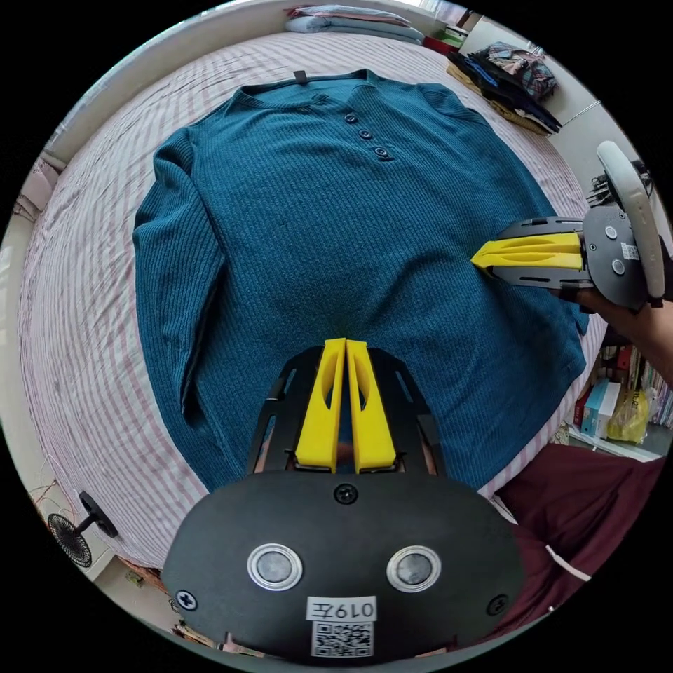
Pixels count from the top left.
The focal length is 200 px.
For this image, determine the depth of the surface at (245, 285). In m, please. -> 0.198
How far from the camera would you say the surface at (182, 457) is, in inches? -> 8.3
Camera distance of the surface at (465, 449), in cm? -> 22.7
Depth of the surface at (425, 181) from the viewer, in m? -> 0.208
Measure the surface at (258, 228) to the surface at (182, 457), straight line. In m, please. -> 0.336
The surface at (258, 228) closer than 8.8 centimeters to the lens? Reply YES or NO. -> NO
